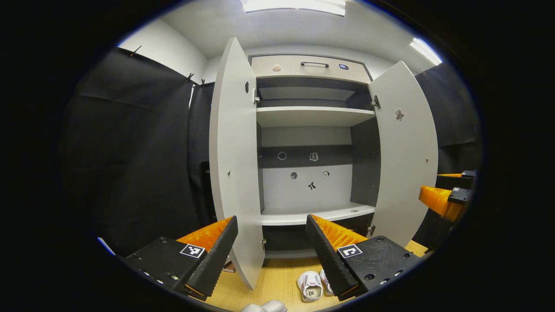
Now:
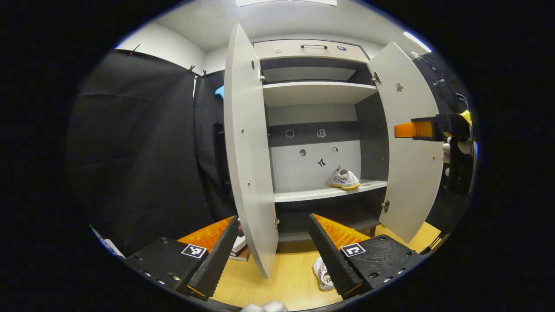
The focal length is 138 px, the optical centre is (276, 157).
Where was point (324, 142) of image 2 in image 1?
[316, 166]
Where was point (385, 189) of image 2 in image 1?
[372, 214]
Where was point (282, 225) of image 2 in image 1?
[269, 244]
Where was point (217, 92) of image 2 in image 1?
hidden
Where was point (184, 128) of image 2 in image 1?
[178, 140]
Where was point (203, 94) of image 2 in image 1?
[199, 105]
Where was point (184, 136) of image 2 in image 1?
[178, 147]
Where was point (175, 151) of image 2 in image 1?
[168, 163]
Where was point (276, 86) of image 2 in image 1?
[270, 110]
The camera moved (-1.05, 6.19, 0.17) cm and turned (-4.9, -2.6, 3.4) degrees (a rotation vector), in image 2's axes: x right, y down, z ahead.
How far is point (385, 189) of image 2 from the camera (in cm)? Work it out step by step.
Same point in image 1: (372, 214)
Lens distortion: too large to triangulate
Estimated depth: about 42.6 cm
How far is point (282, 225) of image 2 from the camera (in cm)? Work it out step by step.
Same point in image 1: (269, 244)
Lens distortion: too large to triangulate
Estimated depth: about 54.2 cm
